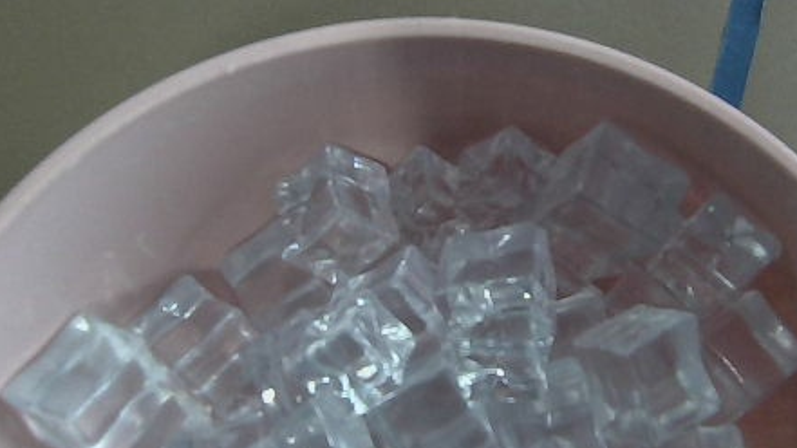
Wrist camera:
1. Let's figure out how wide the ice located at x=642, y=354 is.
roughly 24 millimeters
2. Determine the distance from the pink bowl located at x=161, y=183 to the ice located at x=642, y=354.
roughly 109 millimeters
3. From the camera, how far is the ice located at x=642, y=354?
roughly 186 millimeters
